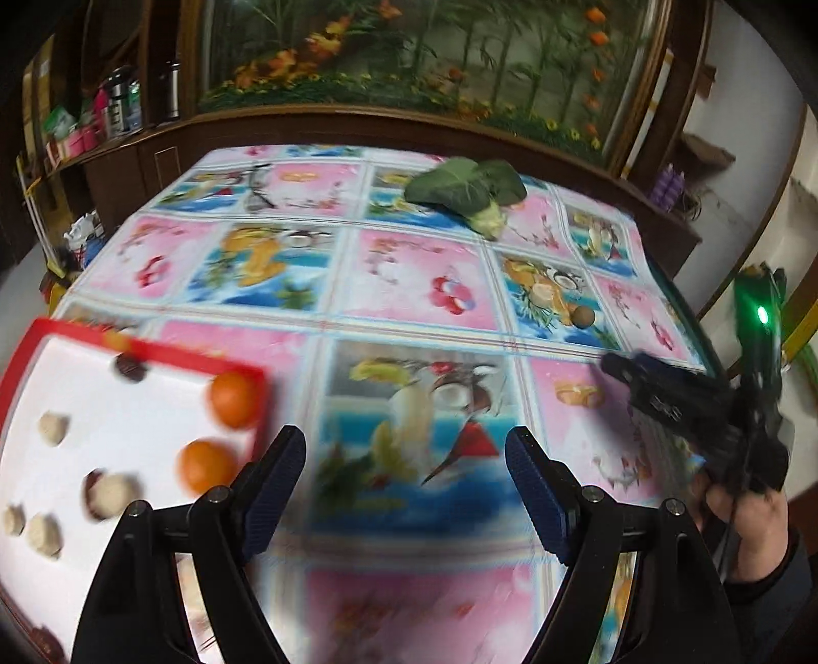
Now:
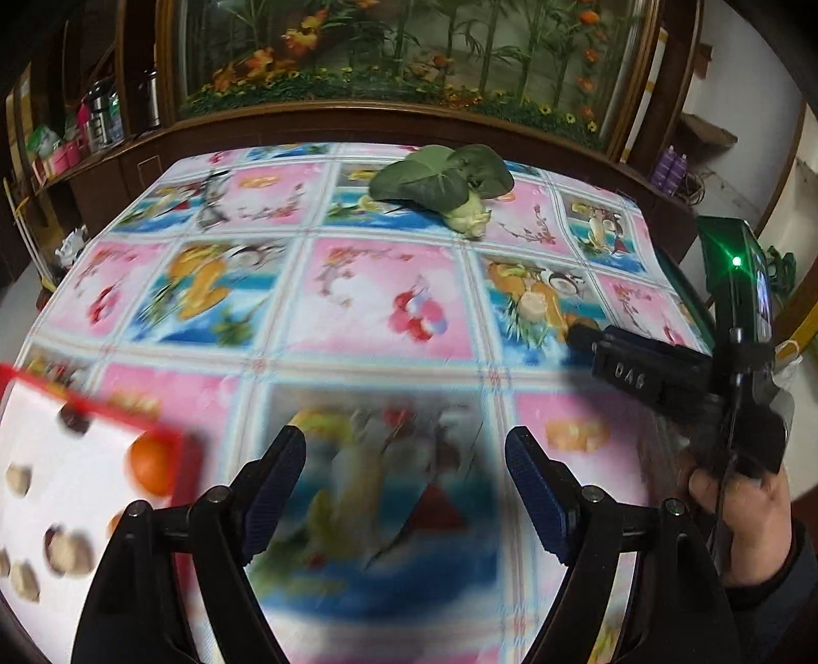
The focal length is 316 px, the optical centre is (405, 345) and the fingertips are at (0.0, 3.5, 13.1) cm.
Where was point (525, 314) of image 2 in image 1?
[535, 300]
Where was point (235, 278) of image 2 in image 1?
[291, 256]
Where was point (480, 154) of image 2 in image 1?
[500, 168]
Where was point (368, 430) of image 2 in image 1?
[419, 377]
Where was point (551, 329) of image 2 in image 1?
[556, 314]
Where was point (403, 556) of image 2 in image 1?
[451, 477]
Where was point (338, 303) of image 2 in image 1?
[386, 281]
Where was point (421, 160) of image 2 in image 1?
[449, 170]
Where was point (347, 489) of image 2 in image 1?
[404, 422]
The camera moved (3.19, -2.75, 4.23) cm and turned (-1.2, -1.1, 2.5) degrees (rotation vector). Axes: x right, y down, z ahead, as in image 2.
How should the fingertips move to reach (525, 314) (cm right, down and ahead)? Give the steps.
Same point in image 1: (535, 300)
Lens distortion: too large to triangulate
Depth ≈ 21.3 cm
Right of the camera ≈ 8.6 cm
Down from the camera ≈ -2.2 cm
From the fingertips = (right, down, depth) - fingertips = (8.6, -2.2, 21.3) - (0.0, 3.5, 13.1) = (8.6, -5.7, 8.2) cm
If I closed now, would that point be between the fingertips? no
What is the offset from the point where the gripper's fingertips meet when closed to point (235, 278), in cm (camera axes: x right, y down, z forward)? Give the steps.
Same point in image 1: (291, 256)
Lens distortion: too large to triangulate
Depth ≈ 21.1 cm
Right of the camera ≈ -12.8 cm
Down from the camera ≈ -5.1 cm
From the fingertips = (right, down, depth) - fingertips = (-12.8, -5.1, 21.1) - (0.0, 3.5, 13.1) = (-12.8, -8.6, 8.0) cm
If I closed now, would that point be between the fingertips? no
